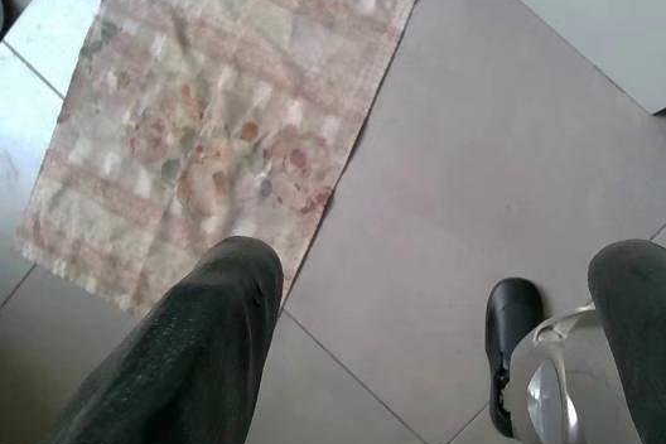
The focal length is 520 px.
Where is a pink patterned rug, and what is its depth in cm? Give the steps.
Pixel: (228, 101)
Edge pixels: (85, 43), (350, 152)
Apparent size = √((350 - 85)² + (152 - 43)²) = 287 px
Real size ≈ 38.3 cm
Distance = focal length × real size / apparent size = 520 × 38.3 / 287 = 69.4 cm
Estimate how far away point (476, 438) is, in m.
0.657
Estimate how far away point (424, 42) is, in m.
0.629
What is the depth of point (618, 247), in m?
0.099
